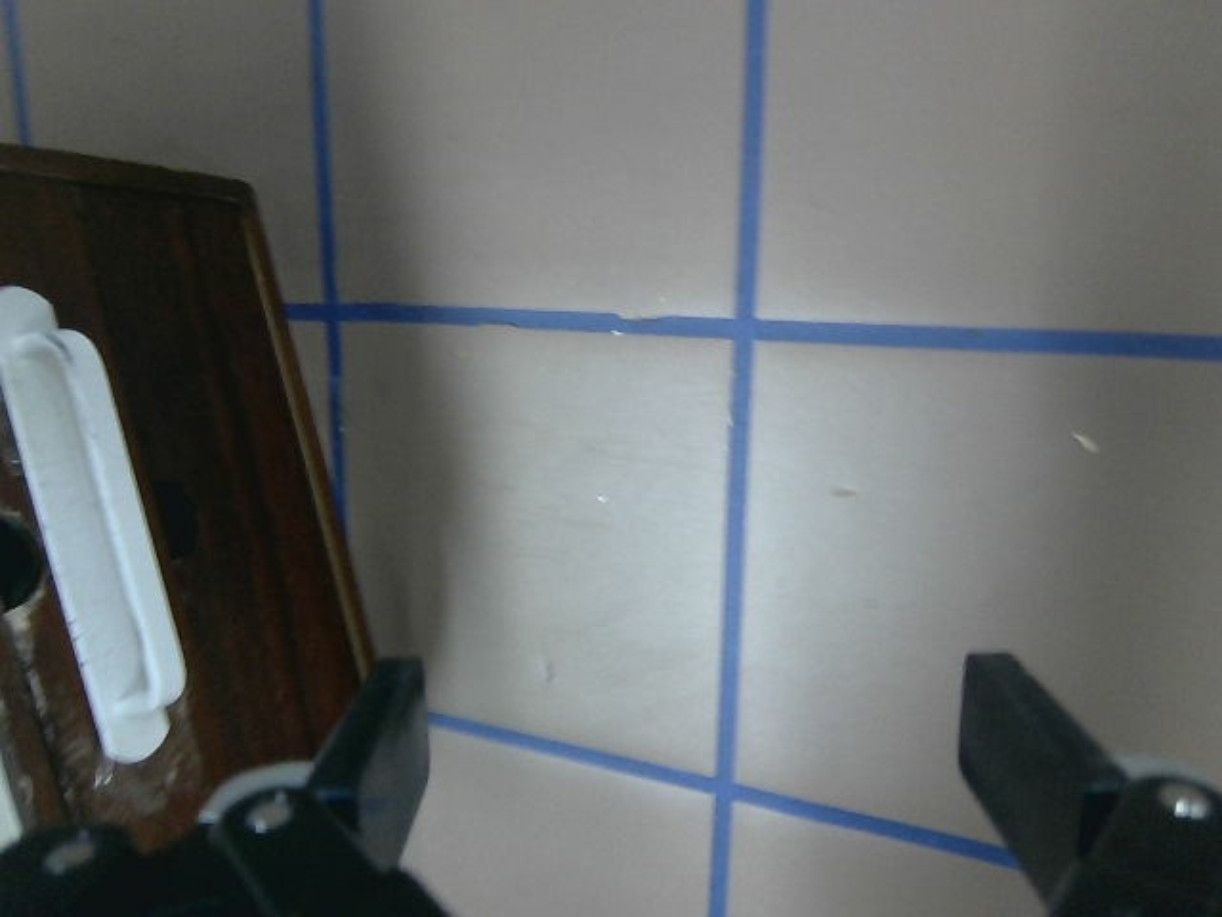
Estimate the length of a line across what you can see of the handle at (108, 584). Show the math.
True size ~ 20.1 cm
Endpoints: (29, 291), (154, 750)
Apparent size = sqrt((154 - 29)**2 + (750 - 291)**2) = 476 px
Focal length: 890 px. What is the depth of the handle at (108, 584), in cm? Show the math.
Distance = focal length * true size / apparent size = 890 * 20.1 / 476 = 37.6 cm
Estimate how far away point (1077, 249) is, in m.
0.359
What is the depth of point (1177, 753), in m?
0.378
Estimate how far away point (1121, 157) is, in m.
0.347
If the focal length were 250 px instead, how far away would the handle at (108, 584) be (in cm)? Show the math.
Distance = focal length * true size / apparent size = 250 * 20.1 / 476 = 10.6 cm
